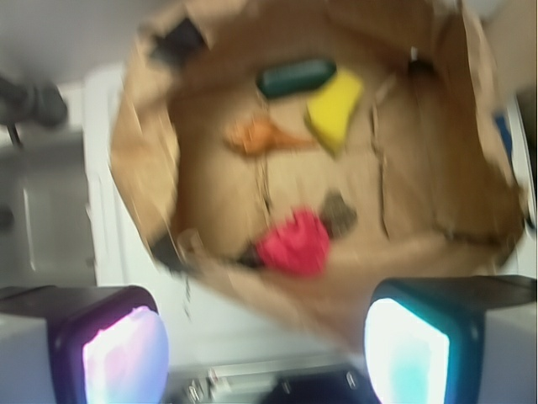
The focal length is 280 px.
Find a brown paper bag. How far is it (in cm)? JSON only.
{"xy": [423, 172], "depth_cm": 25.4}
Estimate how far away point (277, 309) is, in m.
0.133
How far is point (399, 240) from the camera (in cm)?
24.6
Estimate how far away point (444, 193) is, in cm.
24.6
